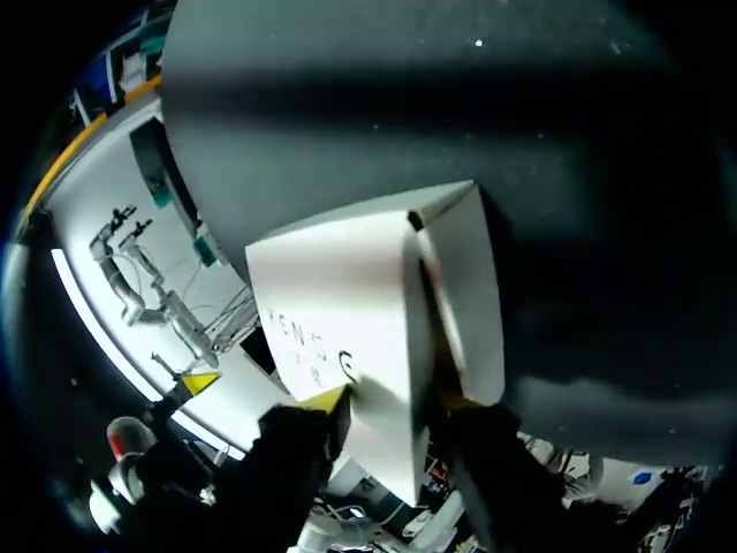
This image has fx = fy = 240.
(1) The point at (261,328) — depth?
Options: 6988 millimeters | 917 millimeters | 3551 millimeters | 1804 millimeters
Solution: 1804 millimeters
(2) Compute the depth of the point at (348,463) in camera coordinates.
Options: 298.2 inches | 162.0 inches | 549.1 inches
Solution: 162.0 inches
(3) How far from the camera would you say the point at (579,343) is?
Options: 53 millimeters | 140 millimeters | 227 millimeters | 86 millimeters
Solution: 86 millimeters
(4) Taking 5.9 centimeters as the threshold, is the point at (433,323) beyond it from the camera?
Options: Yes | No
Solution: Yes
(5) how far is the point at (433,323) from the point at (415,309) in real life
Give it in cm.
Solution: 1.2 centimeters.
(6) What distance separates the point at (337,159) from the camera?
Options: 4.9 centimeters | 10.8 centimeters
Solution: 10.8 centimeters
